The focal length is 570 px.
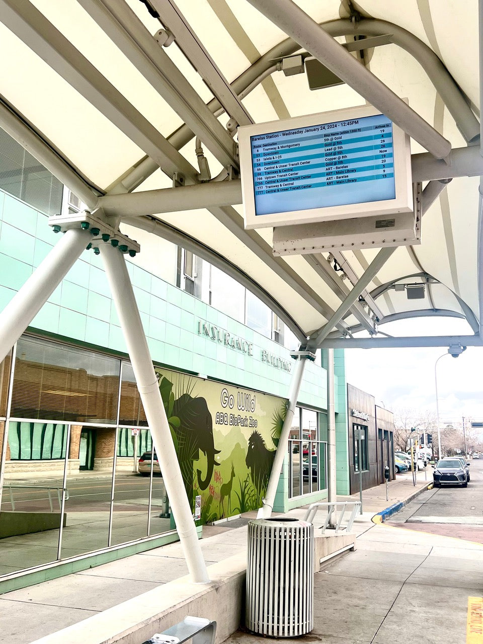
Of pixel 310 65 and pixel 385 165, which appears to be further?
pixel 310 65

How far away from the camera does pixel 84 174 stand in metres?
5.18

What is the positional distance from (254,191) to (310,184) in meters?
0.43

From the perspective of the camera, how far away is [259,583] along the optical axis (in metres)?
5.92

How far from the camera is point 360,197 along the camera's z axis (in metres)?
3.87

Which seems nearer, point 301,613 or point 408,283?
point 301,613

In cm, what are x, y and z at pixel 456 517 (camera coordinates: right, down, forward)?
(722, 658, 1905)

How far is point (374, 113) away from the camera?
3836mm

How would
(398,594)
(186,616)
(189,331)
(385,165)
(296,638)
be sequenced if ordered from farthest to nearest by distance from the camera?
(189,331)
(398,594)
(296,638)
(186,616)
(385,165)

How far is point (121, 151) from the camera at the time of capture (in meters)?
5.37

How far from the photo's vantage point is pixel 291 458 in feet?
65.6

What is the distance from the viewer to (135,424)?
39.0 ft

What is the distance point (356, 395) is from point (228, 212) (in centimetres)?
2473

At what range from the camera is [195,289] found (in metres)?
14.9

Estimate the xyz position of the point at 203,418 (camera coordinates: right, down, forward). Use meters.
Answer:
(-0.98, 2.44, 14.39)

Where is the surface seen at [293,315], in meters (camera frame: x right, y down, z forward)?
(0.98, -0.13, 10.77)

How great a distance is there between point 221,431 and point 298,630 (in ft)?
31.8

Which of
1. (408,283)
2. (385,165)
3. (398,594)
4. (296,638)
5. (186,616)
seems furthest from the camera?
(408,283)

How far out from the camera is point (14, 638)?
635 centimetres

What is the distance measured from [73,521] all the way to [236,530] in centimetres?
556

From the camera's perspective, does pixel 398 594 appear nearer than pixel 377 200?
No

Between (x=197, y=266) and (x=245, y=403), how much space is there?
4.73m

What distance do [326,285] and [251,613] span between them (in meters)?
5.56
